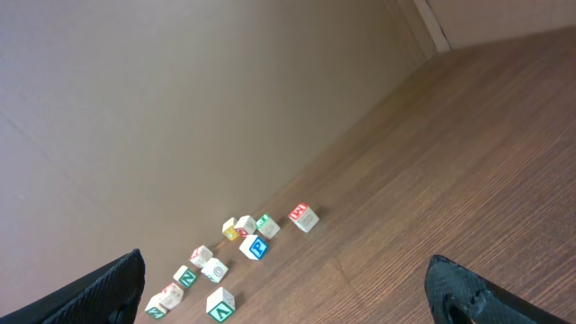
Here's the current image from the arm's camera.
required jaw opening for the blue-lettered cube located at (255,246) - 0.041 m
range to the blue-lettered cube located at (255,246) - 0.484 m
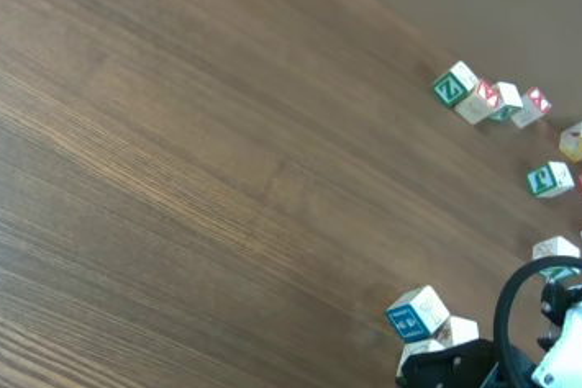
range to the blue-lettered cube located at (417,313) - 0.404 m
